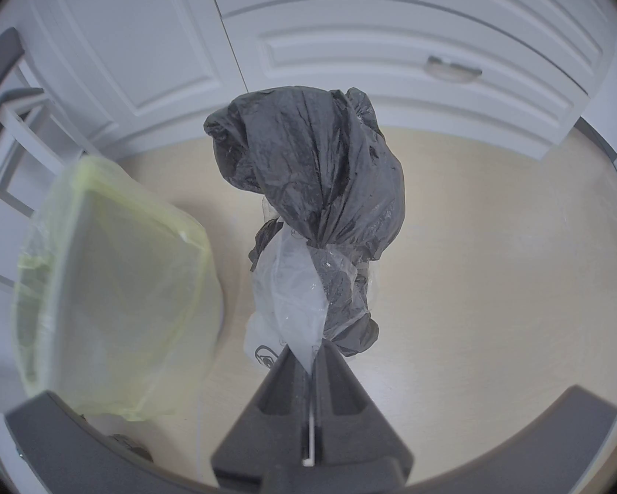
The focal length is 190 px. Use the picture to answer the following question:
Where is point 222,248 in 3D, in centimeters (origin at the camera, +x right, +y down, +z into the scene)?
(-15.1, 0.3, 32.2)

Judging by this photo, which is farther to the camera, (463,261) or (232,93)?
(232,93)

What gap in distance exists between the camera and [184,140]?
1.514 feet

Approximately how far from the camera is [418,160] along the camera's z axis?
333 mm

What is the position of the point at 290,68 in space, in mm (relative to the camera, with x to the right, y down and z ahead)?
(-33, -329, 271)

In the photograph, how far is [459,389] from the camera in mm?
192

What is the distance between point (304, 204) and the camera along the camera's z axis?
0.250 ft

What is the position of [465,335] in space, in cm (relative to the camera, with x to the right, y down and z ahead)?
(23.0, 13.1, 21.9)

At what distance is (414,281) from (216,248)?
1.083 feet

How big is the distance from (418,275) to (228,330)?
30.0 centimetres

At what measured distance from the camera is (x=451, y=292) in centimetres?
24.4

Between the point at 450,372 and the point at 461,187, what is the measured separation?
0.321m

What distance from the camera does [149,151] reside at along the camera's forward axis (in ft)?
1.585

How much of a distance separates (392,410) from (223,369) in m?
0.249

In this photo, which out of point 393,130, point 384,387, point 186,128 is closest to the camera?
point 384,387

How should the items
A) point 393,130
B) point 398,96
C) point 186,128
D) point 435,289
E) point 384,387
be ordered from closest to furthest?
point 384,387, point 435,289, point 398,96, point 393,130, point 186,128

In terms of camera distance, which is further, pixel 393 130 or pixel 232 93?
pixel 393 130

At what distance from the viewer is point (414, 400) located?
200 millimetres

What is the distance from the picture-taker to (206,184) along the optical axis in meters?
0.380

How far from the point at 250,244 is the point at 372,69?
384 mm

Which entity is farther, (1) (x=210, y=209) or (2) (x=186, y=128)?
(2) (x=186, y=128)

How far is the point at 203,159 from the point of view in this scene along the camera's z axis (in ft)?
1.353

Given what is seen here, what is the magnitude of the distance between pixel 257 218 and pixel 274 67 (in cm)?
29.1
